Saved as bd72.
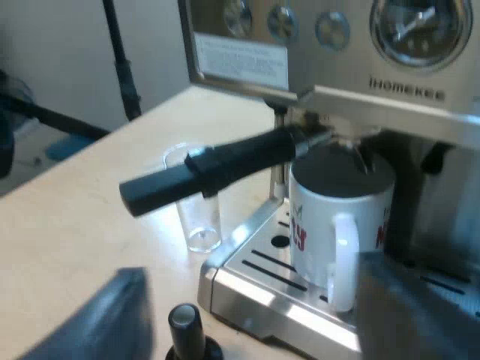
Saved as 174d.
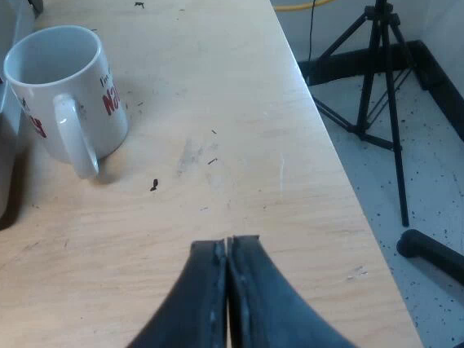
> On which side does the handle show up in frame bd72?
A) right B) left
A
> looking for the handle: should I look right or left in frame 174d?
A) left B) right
A
